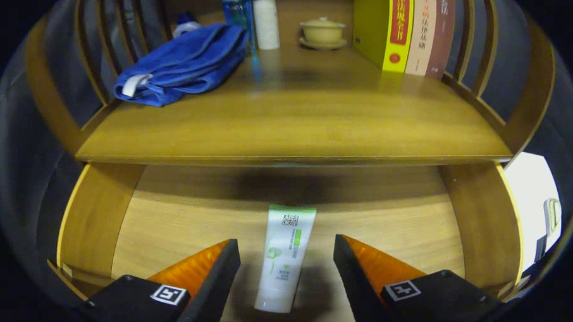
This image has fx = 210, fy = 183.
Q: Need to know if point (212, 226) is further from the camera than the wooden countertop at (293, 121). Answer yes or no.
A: yes
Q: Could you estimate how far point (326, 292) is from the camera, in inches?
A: roughly 7.0in
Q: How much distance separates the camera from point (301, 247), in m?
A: roughly 0.214m
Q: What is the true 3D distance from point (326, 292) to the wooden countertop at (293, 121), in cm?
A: roughly 20.6cm
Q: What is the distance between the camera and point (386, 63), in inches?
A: roughly 10.0in
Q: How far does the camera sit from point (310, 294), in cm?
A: roughly 17.8cm
